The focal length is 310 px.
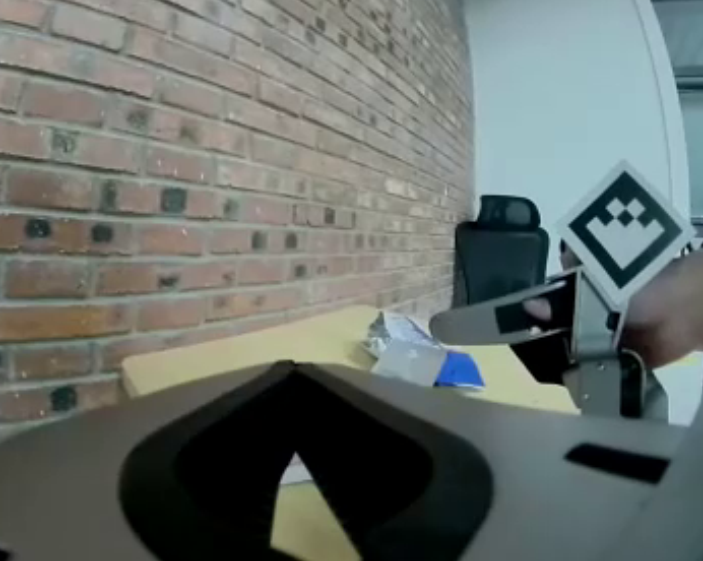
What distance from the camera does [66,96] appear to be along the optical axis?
0.238 metres

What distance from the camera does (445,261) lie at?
1.436m

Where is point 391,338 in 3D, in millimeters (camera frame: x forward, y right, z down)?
(455, 58, 84)

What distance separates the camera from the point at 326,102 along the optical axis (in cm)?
63.4

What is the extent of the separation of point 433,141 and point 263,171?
89.8 cm

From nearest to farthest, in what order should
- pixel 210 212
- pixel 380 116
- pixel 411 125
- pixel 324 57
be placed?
pixel 210 212
pixel 324 57
pixel 380 116
pixel 411 125

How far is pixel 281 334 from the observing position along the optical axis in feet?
1.942

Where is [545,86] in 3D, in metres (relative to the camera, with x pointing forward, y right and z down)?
(1.463, 1.186, -1.052)

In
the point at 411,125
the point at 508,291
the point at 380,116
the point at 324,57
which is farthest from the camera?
the point at 508,291

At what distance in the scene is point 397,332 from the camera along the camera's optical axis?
0.463 m

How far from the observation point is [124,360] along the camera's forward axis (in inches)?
14.76

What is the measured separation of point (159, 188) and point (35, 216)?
17.9 centimetres

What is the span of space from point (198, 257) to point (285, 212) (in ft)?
0.683

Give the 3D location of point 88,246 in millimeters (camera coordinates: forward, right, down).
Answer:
(315, -346, -31)

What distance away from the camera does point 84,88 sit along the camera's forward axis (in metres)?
0.253

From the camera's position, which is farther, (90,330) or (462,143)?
(462,143)

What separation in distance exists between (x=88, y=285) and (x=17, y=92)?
10.84 inches

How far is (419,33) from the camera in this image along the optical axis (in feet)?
3.299

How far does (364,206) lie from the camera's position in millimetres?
824

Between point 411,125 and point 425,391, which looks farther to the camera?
point 411,125

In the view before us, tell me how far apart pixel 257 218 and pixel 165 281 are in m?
0.204

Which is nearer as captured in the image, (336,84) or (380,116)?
(336,84)

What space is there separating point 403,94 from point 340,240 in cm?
59.4
